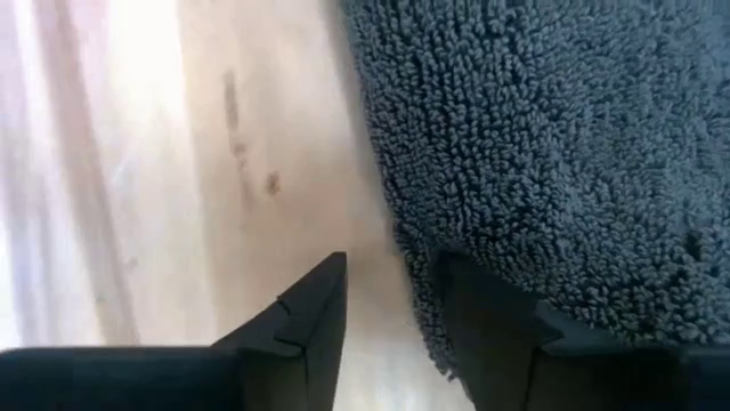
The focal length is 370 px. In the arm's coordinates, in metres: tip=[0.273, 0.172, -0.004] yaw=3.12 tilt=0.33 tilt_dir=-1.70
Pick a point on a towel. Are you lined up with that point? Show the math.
Towel: at (549, 107)
Spot straight below the gripper: (396, 266)
Offset right in the image ≈ 0.043 m
Offset up in the image ≈ 0.048 m
Image right, in the arm's axes = (cos(yaw), sin(yaw)) = (cos(3.12), sin(3.12)) = (-1.000, 0.022)
Image up, in the arm's axes = (-sin(yaw), cos(yaw)) = (-0.022, -1.000)
Move = offset right * image right + offset up * image up = 0.043 * (-1.000, 0.022) + 0.048 * (-0.022, -1.000) = (-0.044, -0.047) m
New position = tip + move = (0.273, 0.172) + (-0.044, -0.047) = (0.229, 0.125) m
Distance to move = sqrt((-0.044)^2 + (-0.047)^2) = 0.064 m
Lined up (within 0.02 m)? 0.064 >= 0.02, so no
